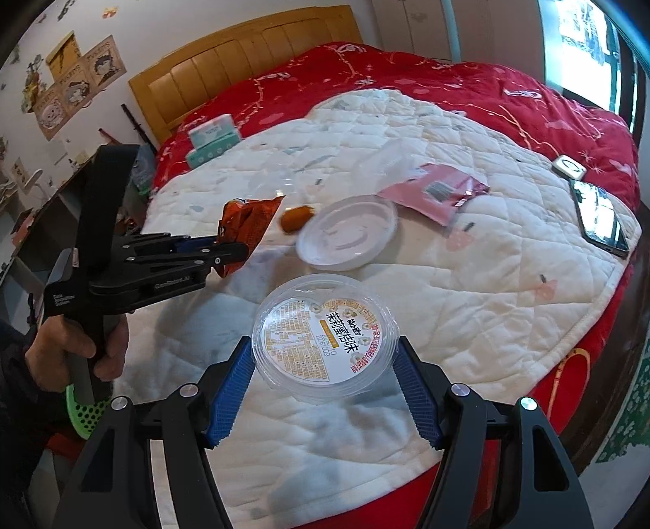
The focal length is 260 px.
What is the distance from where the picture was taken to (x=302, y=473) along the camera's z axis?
11.5 centimetres

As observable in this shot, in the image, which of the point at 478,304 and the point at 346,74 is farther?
the point at 346,74

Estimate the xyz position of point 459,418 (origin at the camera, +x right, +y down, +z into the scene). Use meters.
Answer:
(0.042, 0.047, 0.060)

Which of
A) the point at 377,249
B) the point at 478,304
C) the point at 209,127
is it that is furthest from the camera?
the point at 209,127

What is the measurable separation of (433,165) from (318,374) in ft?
0.850

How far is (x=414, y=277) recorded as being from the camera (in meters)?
0.192

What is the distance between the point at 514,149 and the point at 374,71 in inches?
43.37

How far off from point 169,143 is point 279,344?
5.462 ft

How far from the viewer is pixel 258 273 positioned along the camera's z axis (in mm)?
255

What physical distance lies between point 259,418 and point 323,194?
26.9 centimetres

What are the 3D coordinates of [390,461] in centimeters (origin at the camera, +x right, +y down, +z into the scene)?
(4.0, 11.8, 11.7)

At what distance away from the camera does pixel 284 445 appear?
13.2 cm

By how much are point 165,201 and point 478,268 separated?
55.9 cm

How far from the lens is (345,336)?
118 mm

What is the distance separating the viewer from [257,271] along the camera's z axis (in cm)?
25.8

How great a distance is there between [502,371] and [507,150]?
1.274 ft

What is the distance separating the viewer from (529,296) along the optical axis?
15.0 centimetres

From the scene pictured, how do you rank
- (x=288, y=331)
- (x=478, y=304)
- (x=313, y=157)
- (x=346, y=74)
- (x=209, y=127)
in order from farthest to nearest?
(x=346, y=74)
(x=209, y=127)
(x=313, y=157)
(x=478, y=304)
(x=288, y=331)

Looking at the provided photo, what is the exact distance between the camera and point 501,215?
0.668 ft

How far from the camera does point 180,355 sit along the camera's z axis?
7.82 inches

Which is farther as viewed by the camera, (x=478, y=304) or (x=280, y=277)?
(x=280, y=277)

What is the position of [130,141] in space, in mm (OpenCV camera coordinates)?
(-1443, -943, 1324)
